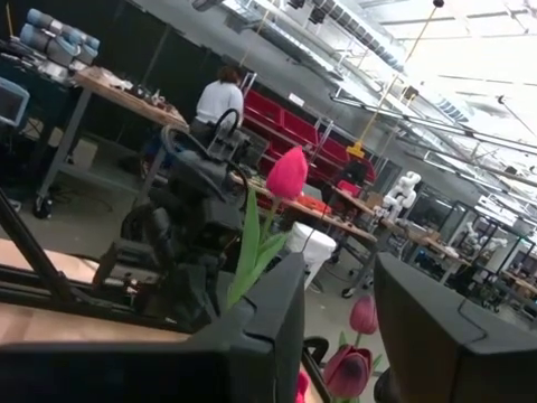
To grab the red tulip seen at (348,369), do I steer left or right?
From what I can see, right.
How far forward until the jaws are level with the long leaf seen at (251,231), in cm?
24.9 centimetres from the fingertips.
Find how much the red tulip seen at (348,369) is above or below the end effector axis, per the wrist camera. Use cm.
That's 16.5 centimetres down, gripper frame.
Do I correct left or right to get aligned with the long leaf seen at (251,231)?
I'd say left.
What's the camera's distance to the red tulip seen at (348,369), in cm?
It's about 28.1 centimetres away.
